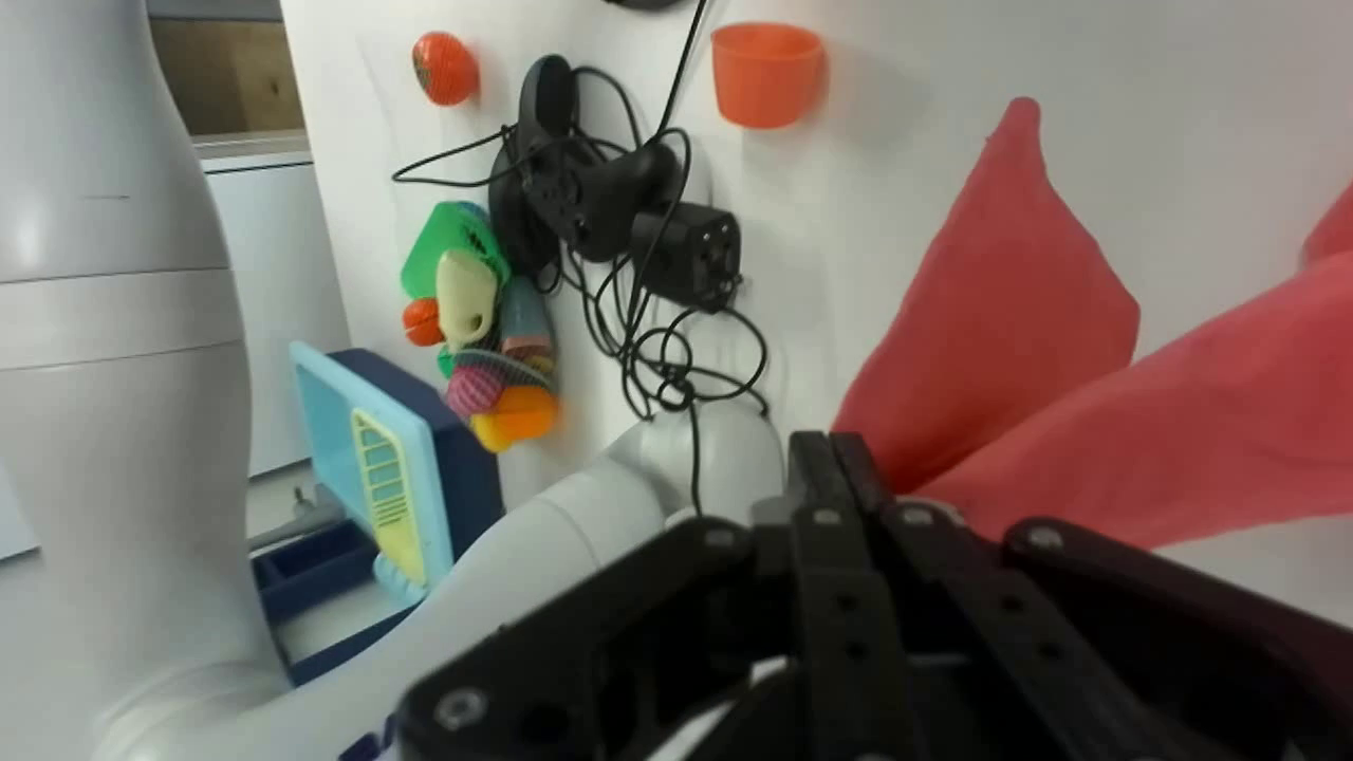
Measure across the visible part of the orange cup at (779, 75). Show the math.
Actual span ≈ 6.4 cm
Opposite edges: (714, 75), (828, 75)
Span in the image = 828 - 714 = 114 px
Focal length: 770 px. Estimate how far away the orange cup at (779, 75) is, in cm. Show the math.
Distance = focal length · actual span / span in the image = 770 · 6.4 / 114 = 43.2 cm
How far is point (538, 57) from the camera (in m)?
0.613
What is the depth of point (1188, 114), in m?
0.301
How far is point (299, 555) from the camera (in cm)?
107.5
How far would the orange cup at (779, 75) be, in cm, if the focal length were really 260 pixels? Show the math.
Distance = focal length · actual span / span in the image = 260 · 6.4 / 114 = 14.6 cm
